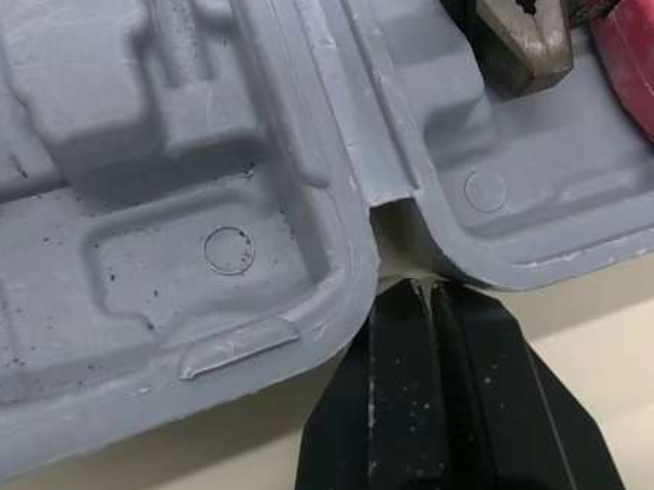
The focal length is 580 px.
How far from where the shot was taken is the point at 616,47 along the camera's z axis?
0.106 m

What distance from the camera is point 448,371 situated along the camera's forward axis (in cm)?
7.6

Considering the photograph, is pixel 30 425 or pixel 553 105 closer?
pixel 30 425

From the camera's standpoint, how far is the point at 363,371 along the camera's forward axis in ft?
0.240

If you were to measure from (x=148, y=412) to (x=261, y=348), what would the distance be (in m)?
0.015

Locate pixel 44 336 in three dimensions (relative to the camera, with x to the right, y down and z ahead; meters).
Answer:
(-0.042, 0.014, 0.090)

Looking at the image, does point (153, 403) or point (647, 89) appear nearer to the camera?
point (153, 403)

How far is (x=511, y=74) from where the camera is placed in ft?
0.325

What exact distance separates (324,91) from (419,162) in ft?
0.057

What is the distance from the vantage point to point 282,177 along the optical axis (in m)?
0.090

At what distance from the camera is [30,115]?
83mm

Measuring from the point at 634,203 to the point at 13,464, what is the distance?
0.095 metres

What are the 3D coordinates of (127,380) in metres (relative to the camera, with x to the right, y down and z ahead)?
(-0.024, 0.017, 0.073)

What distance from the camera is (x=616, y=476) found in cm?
5.8

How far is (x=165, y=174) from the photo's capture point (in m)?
0.094

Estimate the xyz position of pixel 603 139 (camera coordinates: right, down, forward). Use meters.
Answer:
(0.056, -0.021, 0.111)

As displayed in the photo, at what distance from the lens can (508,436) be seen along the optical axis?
59mm

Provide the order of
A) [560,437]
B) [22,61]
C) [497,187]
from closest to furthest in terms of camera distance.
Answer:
[560,437]
[22,61]
[497,187]

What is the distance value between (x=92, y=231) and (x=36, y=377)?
23 millimetres

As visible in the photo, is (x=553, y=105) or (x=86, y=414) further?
(x=553, y=105)

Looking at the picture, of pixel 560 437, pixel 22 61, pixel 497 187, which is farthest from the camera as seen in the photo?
pixel 497 187

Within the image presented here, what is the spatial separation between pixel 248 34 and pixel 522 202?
0.057 m

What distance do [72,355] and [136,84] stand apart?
41mm
